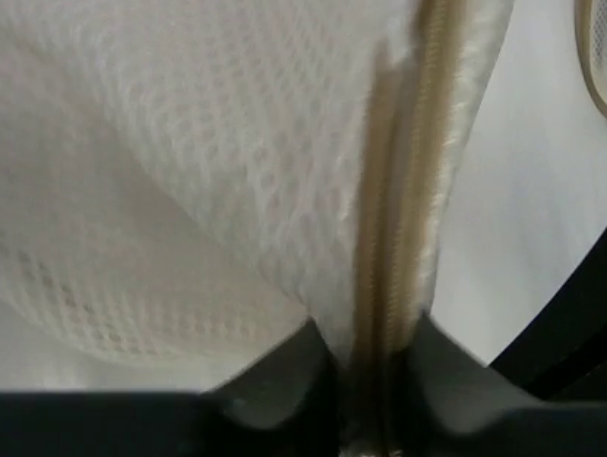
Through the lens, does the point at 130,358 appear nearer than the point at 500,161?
Yes

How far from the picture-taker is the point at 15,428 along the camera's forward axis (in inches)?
1.42

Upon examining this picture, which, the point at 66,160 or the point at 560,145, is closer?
the point at 66,160

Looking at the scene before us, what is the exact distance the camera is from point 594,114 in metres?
0.539

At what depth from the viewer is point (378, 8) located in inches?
3.95

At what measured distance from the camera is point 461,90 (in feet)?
0.328

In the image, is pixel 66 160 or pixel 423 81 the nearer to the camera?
pixel 423 81

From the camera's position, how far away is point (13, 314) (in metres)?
0.179

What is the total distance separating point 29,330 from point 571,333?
15.4cm

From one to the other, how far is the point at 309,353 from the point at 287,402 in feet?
0.069

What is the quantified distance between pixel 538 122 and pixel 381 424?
1.280ft

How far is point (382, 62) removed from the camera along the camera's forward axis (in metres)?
0.100

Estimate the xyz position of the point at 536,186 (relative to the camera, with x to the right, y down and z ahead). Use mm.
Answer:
(183, -33, 434)

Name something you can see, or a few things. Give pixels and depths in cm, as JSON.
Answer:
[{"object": "tan zip", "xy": [408, 163], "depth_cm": 10.2}, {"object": "laundry bag", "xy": [161, 119], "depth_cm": 13.7}]

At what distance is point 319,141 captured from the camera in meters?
0.112

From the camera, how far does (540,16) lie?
0.463 meters

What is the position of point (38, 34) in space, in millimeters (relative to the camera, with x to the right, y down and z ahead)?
(-66, -49, 152)

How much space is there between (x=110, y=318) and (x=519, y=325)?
0.306 meters
